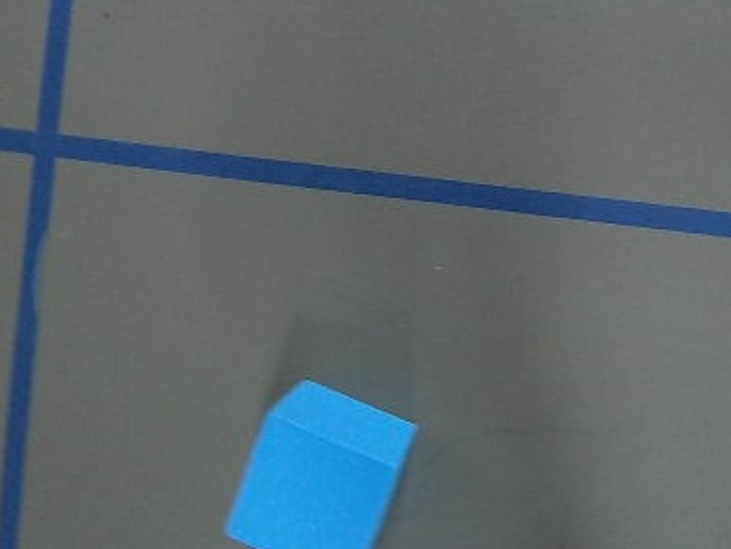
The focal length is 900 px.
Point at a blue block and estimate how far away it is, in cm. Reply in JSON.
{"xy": [328, 453], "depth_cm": 32.2}
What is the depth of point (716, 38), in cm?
36.1
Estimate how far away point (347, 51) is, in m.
0.373
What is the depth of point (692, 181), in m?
0.361
